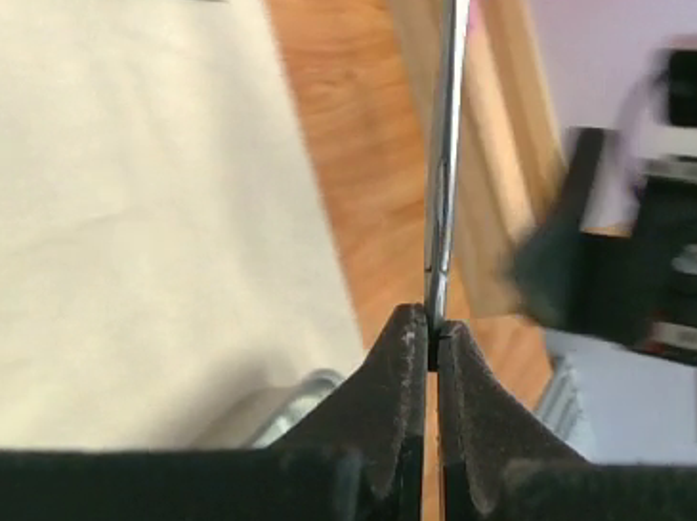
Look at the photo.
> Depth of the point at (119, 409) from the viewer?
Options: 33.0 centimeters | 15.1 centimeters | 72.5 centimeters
33.0 centimeters
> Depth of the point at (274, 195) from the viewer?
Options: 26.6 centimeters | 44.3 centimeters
44.3 centimeters
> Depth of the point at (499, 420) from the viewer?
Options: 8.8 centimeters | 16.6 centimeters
8.8 centimeters
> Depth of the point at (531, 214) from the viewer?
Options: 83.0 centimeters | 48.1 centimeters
83.0 centimeters
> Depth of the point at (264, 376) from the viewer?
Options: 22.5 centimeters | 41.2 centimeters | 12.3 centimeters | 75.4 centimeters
41.2 centimeters
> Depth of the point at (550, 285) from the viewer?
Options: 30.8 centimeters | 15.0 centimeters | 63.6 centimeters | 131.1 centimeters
30.8 centimeters
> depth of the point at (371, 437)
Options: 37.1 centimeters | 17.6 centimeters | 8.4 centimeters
8.4 centimeters
